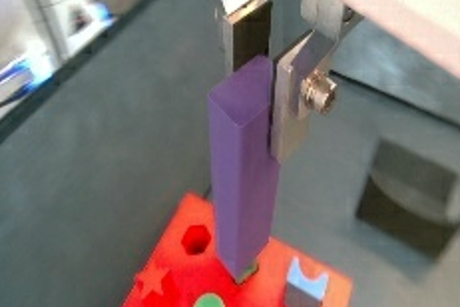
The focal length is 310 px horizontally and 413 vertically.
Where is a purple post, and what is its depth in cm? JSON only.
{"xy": [243, 174], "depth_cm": 14.8}
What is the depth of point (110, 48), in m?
0.41
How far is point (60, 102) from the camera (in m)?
0.36
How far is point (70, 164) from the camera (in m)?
0.36
